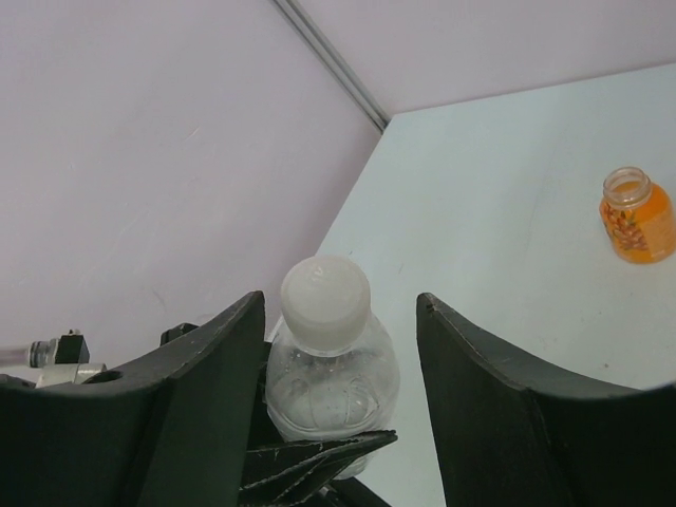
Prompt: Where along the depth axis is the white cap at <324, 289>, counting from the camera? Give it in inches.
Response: ~5.9in

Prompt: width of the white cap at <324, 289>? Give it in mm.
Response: ~33mm

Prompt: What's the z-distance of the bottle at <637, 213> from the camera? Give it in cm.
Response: ~41.0cm

